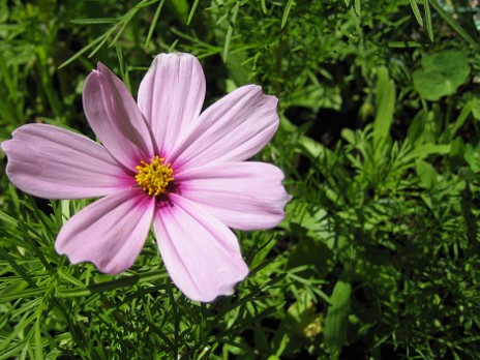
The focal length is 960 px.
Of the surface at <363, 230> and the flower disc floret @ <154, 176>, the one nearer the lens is the flower disc floret @ <154, 176>.
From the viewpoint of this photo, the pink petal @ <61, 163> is twenty-three centimetres away.
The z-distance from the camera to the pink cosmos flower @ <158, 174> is twenty-five centimetres.
